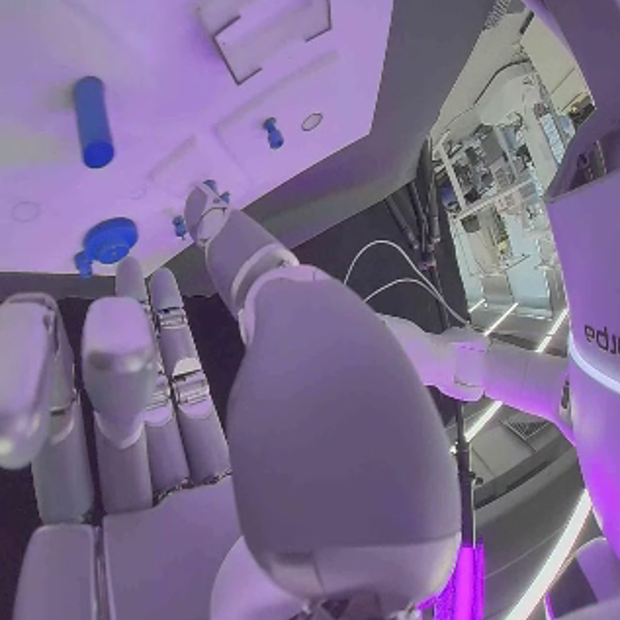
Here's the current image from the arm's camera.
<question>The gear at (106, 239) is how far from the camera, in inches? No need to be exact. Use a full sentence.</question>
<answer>From the lens, the gear at (106, 239) is about 8 in away.</answer>
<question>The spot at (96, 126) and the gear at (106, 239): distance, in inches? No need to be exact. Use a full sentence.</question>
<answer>The 3D distance between the spot at (96, 126) and the gear at (106, 239) comes to 6 in.</answer>
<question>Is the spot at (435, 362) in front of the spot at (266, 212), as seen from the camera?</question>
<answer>No</answer>
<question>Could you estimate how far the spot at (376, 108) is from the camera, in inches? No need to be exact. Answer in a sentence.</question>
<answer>The camera's distance to the spot at (376, 108) comes out to 11 in.</answer>
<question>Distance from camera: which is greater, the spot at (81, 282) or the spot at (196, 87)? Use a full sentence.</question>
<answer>Between the spot at (81, 282) and the spot at (196, 87), the object deeper in the scene is the spot at (81, 282).</answer>
